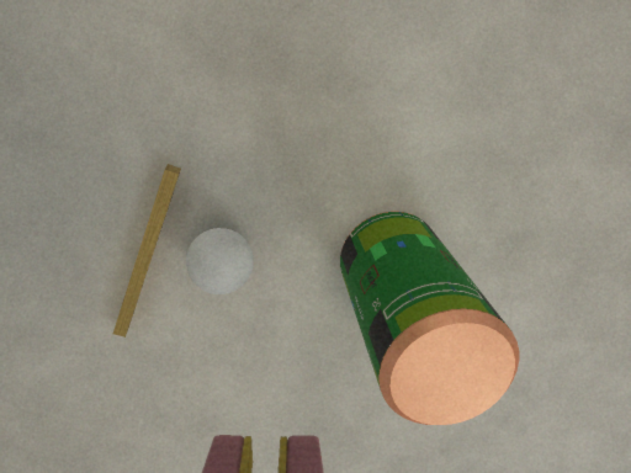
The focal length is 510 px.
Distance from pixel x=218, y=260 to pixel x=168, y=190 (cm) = 5.1
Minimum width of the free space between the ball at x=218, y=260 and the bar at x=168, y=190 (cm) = 2.0
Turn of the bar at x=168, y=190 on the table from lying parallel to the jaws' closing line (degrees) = 68
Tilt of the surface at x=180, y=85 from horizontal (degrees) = 0
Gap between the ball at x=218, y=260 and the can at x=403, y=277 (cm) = 5.6
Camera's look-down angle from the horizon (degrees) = 64
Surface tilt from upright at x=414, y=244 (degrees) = 0
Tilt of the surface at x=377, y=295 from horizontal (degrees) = 90
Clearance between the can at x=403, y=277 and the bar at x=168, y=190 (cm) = 11.0
